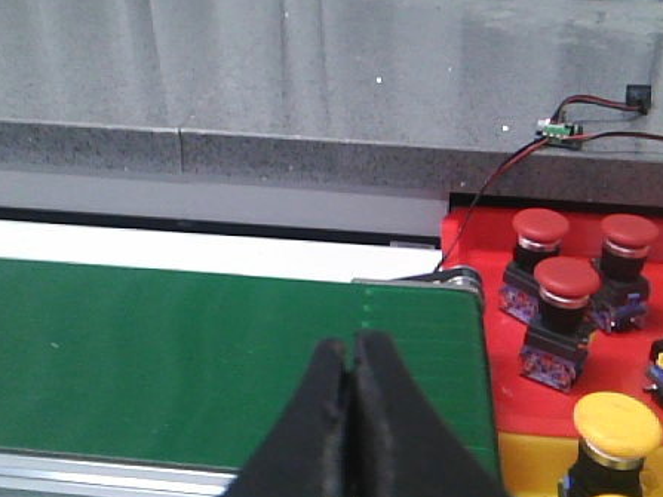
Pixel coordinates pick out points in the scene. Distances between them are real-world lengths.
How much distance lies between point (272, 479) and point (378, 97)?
604 mm

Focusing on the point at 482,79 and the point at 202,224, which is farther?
the point at 482,79

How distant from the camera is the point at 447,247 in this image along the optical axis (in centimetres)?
55.4

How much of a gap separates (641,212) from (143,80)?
0.456m

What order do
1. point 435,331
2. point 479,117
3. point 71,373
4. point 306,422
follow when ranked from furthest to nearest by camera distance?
point 479,117 → point 435,331 → point 71,373 → point 306,422

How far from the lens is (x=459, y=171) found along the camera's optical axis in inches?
22.23

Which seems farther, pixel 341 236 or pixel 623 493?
pixel 341 236

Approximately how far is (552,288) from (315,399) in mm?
359

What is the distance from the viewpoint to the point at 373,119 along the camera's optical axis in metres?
0.605

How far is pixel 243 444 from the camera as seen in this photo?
12.97 inches

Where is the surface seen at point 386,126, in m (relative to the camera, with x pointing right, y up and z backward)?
(0.045, 0.100, -0.592)

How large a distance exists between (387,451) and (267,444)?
0.014m

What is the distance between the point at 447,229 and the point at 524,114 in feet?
0.437

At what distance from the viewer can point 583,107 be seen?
64.1cm

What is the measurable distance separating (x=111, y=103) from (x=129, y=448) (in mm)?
385

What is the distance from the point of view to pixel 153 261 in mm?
592

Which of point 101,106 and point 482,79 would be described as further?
point 482,79

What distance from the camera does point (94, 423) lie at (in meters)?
0.339

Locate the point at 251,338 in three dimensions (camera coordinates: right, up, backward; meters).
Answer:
(-0.042, -0.048, -0.393)

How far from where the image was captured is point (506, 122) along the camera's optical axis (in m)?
0.605

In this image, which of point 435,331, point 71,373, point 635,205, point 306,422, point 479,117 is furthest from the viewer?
point 479,117

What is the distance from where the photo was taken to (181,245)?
616 millimetres

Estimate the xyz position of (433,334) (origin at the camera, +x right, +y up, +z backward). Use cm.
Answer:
(5.5, -4.6, -39.7)
